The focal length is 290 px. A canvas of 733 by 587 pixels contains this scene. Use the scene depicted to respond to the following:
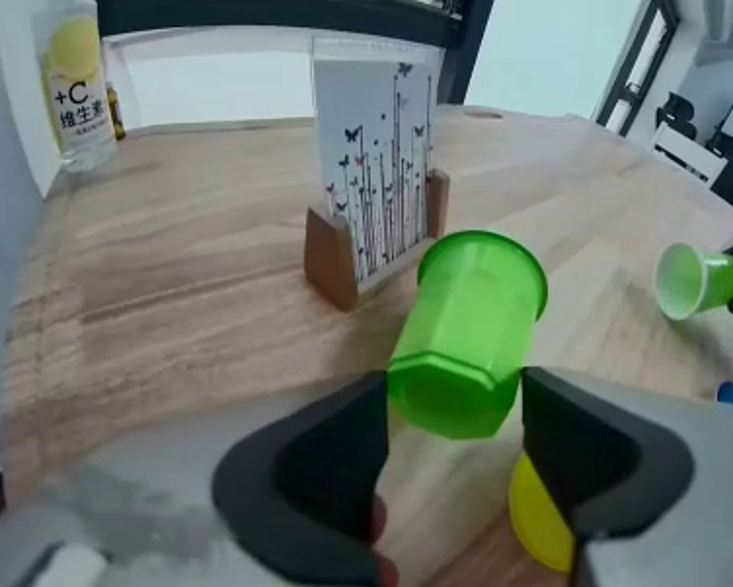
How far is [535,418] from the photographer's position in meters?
0.084

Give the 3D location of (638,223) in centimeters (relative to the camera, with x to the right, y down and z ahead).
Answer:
(37.5, -8.1, 29.2)

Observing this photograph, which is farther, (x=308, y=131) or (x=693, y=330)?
(x=308, y=131)

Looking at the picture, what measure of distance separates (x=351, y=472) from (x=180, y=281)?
6.57 inches

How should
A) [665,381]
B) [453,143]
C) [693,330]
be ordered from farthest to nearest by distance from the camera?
[453,143], [693,330], [665,381]

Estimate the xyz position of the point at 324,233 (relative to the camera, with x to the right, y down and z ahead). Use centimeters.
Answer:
(-2.3, -3.1, 15.6)

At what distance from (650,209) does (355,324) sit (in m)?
0.501

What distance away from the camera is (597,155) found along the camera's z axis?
1.499ft

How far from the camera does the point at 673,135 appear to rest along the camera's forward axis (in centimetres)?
70.9

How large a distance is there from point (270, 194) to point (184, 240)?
0.083 meters

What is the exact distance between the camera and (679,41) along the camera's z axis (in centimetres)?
94.6

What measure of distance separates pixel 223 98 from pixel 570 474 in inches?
30.48

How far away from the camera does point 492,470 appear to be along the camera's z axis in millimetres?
133

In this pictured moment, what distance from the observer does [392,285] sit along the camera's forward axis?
20.4 centimetres

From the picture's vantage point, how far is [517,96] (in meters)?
0.909

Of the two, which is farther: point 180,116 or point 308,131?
point 180,116

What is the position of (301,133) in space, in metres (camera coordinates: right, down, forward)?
(-0.089, -0.191, 0.335)

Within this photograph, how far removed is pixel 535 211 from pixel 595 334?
160 millimetres

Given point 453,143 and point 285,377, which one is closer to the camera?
point 285,377

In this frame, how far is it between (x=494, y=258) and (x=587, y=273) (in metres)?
0.183

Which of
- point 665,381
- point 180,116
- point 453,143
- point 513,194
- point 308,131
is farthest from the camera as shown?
point 180,116

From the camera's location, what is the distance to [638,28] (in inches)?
32.53

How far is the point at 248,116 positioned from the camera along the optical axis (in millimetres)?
612
